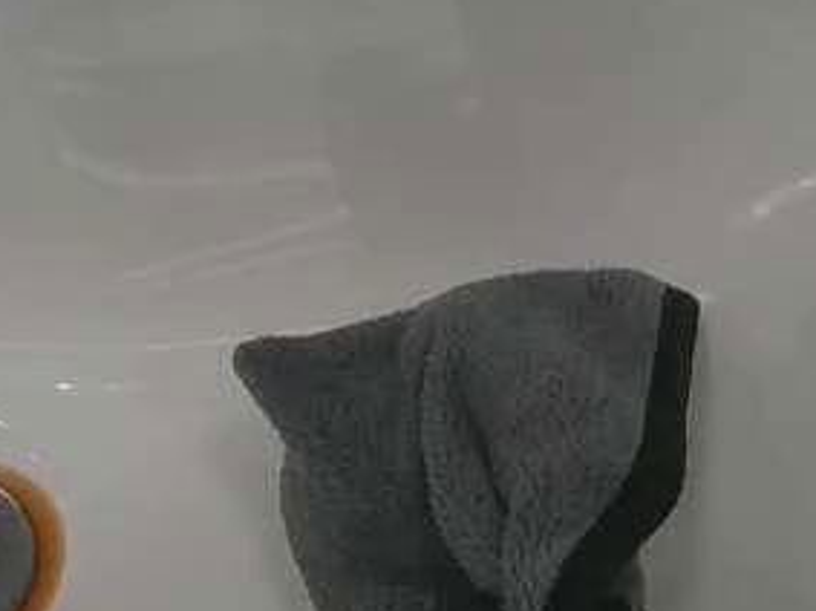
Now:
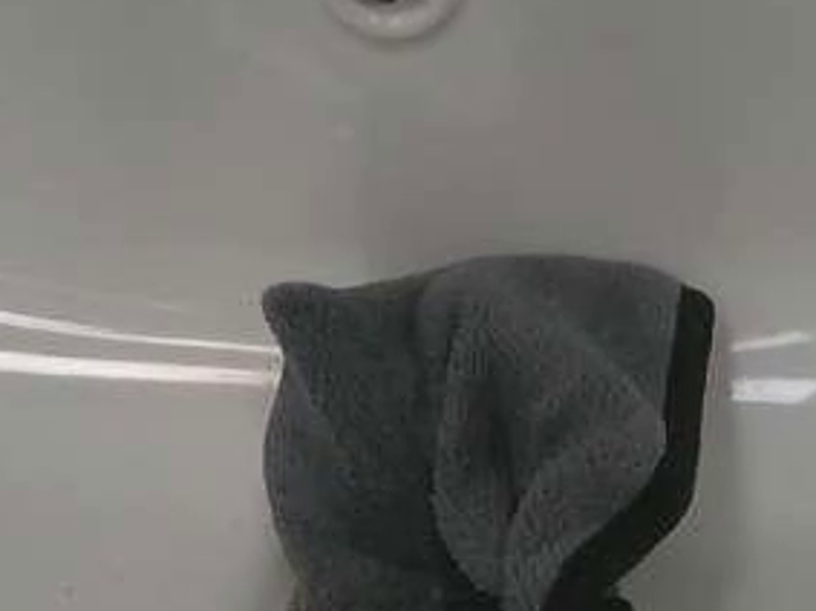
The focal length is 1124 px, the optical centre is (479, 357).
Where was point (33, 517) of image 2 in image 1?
out of view
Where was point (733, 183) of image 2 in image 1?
[193, 200]
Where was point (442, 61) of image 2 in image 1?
out of view
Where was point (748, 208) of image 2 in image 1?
[208, 223]
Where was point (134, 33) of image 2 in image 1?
out of view
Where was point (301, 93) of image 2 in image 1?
out of view
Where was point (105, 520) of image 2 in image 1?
out of view
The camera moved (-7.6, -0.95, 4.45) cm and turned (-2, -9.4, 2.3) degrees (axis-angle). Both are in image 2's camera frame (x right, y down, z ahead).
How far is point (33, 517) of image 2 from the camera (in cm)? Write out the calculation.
Match in image 1: out of view, so can't triangulate
Depth ≈ 26.3 cm
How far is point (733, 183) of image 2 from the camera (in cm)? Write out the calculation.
Match in image 1: (193, 200)
Lens distortion: small
With the camera's turn undone = (193, 200) rotated by (2, 9.4, -2.3) degrees = (375, 172)
Shift in x = 375 - 733 = -358 px
Pixels from centre = 375 - 479 = -104 px
Depth = (focal length × move right - pixels from centre × move ahead) / shift = (1124 × (-7.6) - (-104) × 4.45) / (-358) = (-8542.4 - (-462.8)) / (-358) = -8079.6 / (-358) = 22.6 cm
